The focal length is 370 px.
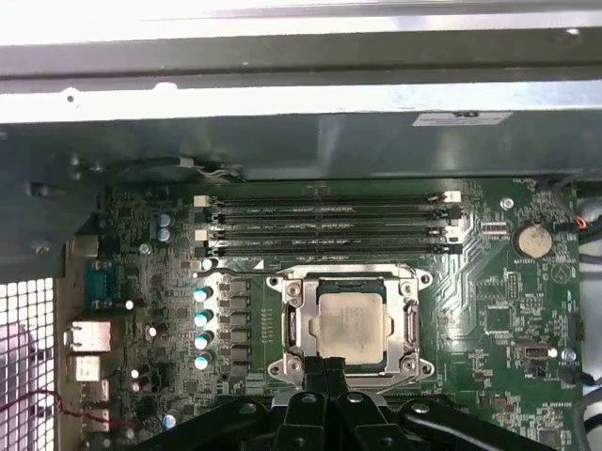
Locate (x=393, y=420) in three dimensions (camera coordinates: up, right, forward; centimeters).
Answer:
(-5.3, 2.7, 10.4)

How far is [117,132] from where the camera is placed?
14.0 cm

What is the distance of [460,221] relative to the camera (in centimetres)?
21.8

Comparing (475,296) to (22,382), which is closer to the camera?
(22,382)

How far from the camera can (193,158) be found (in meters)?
0.19

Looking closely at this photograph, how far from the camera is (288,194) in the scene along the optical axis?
235mm

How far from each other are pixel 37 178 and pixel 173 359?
0.14m

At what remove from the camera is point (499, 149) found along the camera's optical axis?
0.17 meters

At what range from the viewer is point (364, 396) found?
0.381 feet

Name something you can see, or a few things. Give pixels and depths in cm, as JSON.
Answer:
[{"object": "green board", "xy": [507, 309], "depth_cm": 23.0}, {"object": "metal cover", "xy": [293, 324], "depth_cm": 22.8}, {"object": "socket", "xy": [419, 279], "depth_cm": 23.1}]

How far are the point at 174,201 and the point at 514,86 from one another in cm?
20.0

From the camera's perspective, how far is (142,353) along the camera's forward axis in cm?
23.5

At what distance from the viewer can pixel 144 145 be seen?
0.16 metres

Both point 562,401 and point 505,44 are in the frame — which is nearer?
point 505,44

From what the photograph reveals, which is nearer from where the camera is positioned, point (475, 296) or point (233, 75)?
point (233, 75)

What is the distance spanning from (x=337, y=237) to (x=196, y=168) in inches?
3.66

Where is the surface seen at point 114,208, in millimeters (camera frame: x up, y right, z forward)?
(14, -118, 238)

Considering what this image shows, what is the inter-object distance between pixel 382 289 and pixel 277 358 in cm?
7.8
